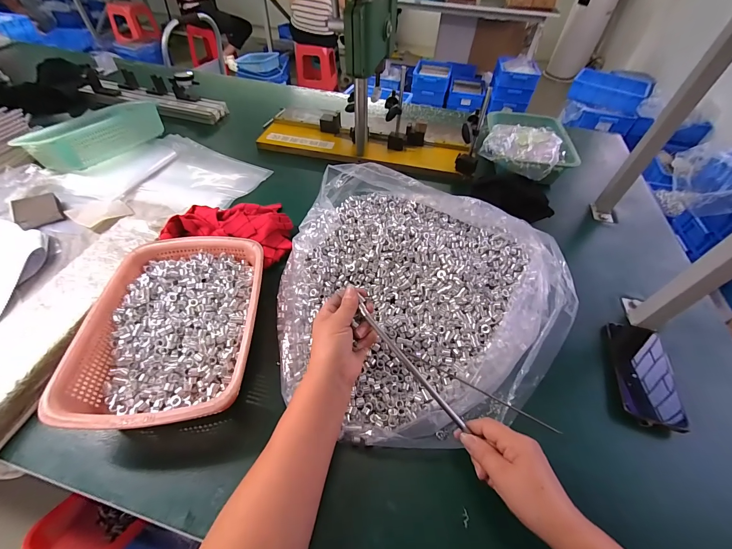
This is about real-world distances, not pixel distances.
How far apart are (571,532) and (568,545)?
11 millimetres

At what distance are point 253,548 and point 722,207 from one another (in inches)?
64.85

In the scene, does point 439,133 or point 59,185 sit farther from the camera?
point 439,133

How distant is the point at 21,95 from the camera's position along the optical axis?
966mm

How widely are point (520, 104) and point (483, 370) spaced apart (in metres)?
2.422

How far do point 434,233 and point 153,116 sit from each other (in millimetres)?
770

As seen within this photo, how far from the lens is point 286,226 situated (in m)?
0.608

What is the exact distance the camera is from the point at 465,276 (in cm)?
49.8

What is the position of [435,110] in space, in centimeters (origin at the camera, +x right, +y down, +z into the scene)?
(22.8, -53.4, 100.4)

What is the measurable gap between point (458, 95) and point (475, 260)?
7.676ft

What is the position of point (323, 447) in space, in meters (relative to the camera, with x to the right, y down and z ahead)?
(-0.045, 0.185, 0.330)

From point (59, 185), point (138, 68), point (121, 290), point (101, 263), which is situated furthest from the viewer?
point (138, 68)

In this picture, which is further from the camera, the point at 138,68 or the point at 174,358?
the point at 138,68

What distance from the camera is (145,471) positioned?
0.361 metres

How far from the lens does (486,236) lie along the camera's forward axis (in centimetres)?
56.3

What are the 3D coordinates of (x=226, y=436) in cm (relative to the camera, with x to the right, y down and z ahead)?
(-18.0, 21.0, 39.8)

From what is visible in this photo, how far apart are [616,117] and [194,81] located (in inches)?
77.77

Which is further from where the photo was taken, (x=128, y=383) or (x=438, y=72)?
(x=438, y=72)

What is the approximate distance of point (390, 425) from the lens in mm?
392

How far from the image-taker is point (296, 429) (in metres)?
0.320

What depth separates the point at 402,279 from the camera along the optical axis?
53.0 centimetres

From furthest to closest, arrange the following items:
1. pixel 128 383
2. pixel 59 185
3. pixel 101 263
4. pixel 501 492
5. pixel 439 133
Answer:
1. pixel 439 133
2. pixel 59 185
3. pixel 101 263
4. pixel 128 383
5. pixel 501 492

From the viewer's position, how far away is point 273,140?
84.3cm
